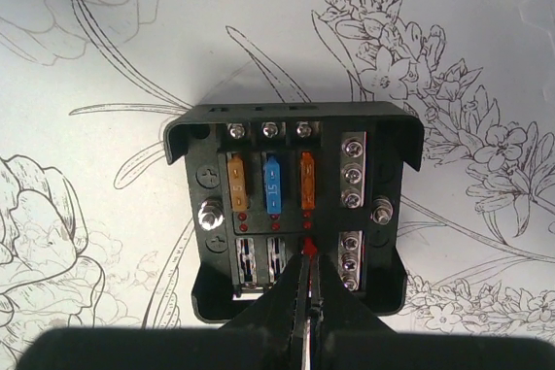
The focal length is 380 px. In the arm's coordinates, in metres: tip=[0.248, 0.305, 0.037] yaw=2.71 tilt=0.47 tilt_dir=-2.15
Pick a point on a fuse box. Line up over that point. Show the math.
Fuse box: at (292, 218)
Spot straight below the gripper: (297, 225)
Offset right in the image ~ -0.002 m
Offset up in the image ~ 0.016 m
Image right, in the arm's axes = (cos(yaw), sin(yaw)) = (cos(2.71), sin(2.71)) = (-0.908, 0.418)
Image up, in the arm's axes = (-sin(yaw), cos(yaw)) = (-0.418, -0.908)
Move = offset right * image right + offset up * image up = -0.002 * (-0.908, 0.418) + 0.016 * (-0.418, -0.908) = (-0.005, -0.015) m
Target = tip + move = (0.248, 0.305) + (-0.005, -0.015) = (0.243, 0.290) m
Length of the move = sqrt((-0.005)**2 + (-0.015)**2) = 0.016 m
Lined up already (within 0.02 m)? 0.016 < 0.02, so yes
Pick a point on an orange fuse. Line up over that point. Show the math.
Orange fuse: at (307, 180)
Spot straight below the gripper: (297, 225)
Offset right in the image ~ 0.003 m
Offset up in the image ~ 0.033 m
Image right, in the arm's axes = (cos(yaw), sin(yaw)) = (cos(2.71), sin(2.71)) = (-0.908, 0.418)
Image up, in the arm's axes = (-sin(yaw), cos(yaw)) = (-0.418, -0.908)
Move = offset right * image right + offset up * image up = 0.003 * (-0.908, 0.418) + 0.033 * (-0.418, -0.908) = (-0.017, -0.029) m
Target = tip + move = (0.248, 0.305) + (-0.017, -0.029) = (0.231, 0.276) m
Length of the move = sqrt((-0.017)**2 + (-0.029)**2) = 0.034 m
Lined up already (within 0.02 m)? 0.034 >= 0.02, so no
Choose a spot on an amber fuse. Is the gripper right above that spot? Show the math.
Amber fuse: at (237, 183)
Spot straight below the gripper: (297, 225)
Offset right in the image ~ -0.021 m
Offset up in the image ~ 0.032 m
Image right, in the arm's axes = (cos(yaw), sin(yaw)) = (cos(2.71), sin(2.71)) = (-0.908, 0.418)
Image up, in the arm's axes = (-sin(yaw), cos(yaw)) = (-0.418, -0.908)
Move = offset right * image right + offset up * image up = -0.021 * (-0.908, 0.418) + 0.032 * (-0.418, -0.908) = (0.006, -0.038) m
Target = tip + move = (0.248, 0.305) + (0.006, -0.038) = (0.254, 0.267) m
Length of the move = sqrt(0.006**2 + (-0.038)**2) = 0.038 m
Lined up (within 0.02 m)? 0.038 >= 0.02, so no
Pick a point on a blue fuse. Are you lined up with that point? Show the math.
Blue fuse: at (273, 185)
Spot straight below the gripper: (297, 225)
Offset right in the image ~ -0.008 m
Offset up in the image ~ 0.032 m
Image right, in the arm's axes = (cos(yaw), sin(yaw)) = (cos(2.71), sin(2.71)) = (-0.908, 0.418)
Image up, in the arm's axes = (-sin(yaw), cos(yaw)) = (-0.418, -0.908)
Move = offset right * image right + offset up * image up = -0.008 * (-0.908, 0.418) + 0.032 * (-0.418, -0.908) = (-0.006, -0.032) m
Target = tip + move = (0.248, 0.305) + (-0.006, -0.032) = (0.242, 0.273) m
Length of the move = sqrt((-0.006)**2 + (-0.032)**2) = 0.033 m
Lined up (within 0.02 m)? 0.033 >= 0.02, so no
